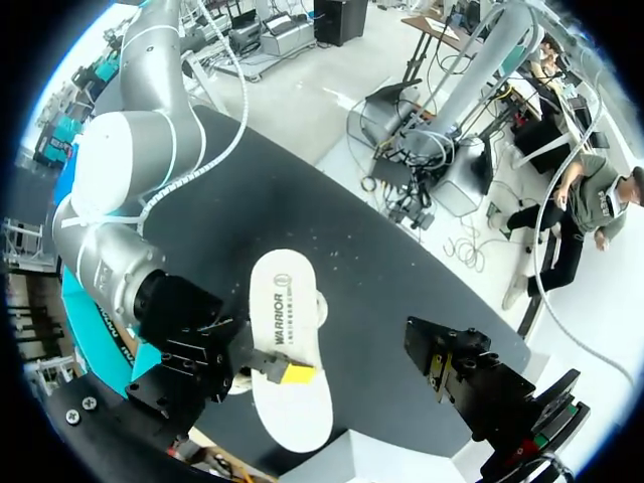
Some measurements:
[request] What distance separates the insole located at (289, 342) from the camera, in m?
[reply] It's roughly 0.193 m from the lens.
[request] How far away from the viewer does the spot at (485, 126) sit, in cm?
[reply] Roughly 117.5 cm.
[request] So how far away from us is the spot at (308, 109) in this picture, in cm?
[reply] That's 119.1 cm.
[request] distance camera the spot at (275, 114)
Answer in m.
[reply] That's 1.189 m.
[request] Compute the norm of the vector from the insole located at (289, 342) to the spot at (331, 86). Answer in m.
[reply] roughly 1.639 m
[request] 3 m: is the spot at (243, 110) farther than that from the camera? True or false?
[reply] False.
